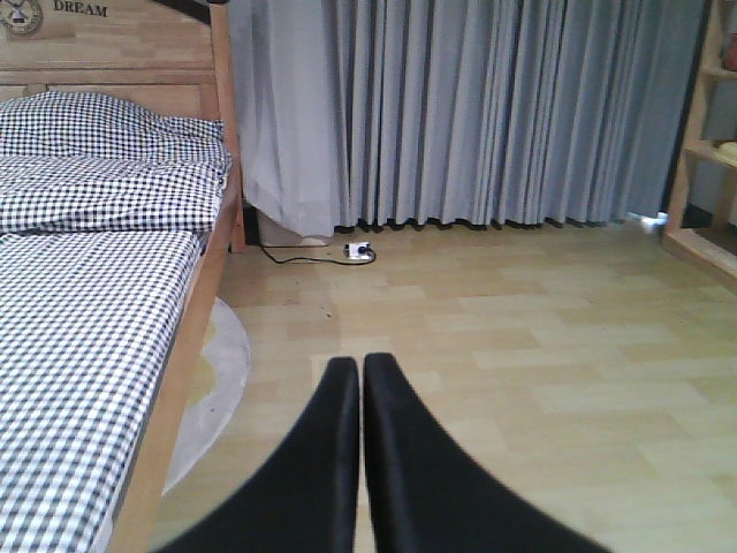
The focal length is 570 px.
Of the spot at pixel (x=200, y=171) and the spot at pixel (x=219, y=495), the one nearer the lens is the spot at pixel (x=219, y=495).
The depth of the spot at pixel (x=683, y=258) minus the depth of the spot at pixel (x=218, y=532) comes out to 2.47 m.
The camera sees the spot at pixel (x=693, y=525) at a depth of 1.24 m.
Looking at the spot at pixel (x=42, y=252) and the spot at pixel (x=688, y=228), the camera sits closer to the spot at pixel (x=42, y=252).
